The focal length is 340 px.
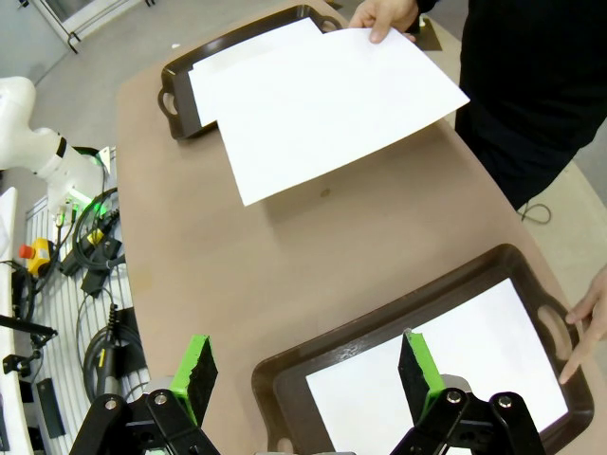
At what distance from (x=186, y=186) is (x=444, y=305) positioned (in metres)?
0.457

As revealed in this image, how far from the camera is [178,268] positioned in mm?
514

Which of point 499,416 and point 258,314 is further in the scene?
point 258,314

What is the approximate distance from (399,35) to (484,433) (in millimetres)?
520

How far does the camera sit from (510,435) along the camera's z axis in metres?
0.069

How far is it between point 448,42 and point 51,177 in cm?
213.8

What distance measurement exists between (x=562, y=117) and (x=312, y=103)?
423mm

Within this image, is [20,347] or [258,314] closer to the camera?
[258,314]

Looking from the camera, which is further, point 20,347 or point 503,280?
point 20,347

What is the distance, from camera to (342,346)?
0.416m

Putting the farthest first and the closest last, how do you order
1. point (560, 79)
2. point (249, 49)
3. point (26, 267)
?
point (26, 267)
point (249, 49)
point (560, 79)

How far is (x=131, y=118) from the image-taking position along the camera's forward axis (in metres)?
0.691

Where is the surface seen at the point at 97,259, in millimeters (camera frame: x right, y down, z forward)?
(-484, 50, 694)

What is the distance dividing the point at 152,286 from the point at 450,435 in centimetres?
52.2

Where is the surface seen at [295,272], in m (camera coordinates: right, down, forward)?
(-0.013, 0.048, 0.473)

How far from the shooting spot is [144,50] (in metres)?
2.411

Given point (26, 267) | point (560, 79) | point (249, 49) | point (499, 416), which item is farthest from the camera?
point (26, 267)

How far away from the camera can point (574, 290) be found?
3.718ft

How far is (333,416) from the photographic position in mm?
384

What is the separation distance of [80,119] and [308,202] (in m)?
2.689

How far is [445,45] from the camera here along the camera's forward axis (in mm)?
1735

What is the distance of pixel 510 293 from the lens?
39.2 cm

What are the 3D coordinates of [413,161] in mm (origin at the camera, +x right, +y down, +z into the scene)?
(167, -118, 502)
